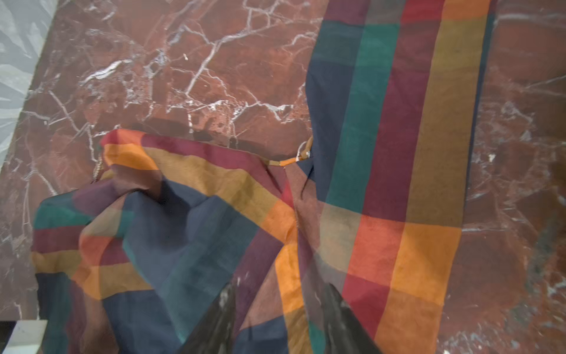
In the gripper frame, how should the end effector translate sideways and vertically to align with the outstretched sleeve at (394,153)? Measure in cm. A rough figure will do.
12 cm right / 2 cm up.
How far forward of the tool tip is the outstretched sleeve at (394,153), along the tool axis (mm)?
118 mm.
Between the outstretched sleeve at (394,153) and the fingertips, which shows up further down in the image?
The fingertips.
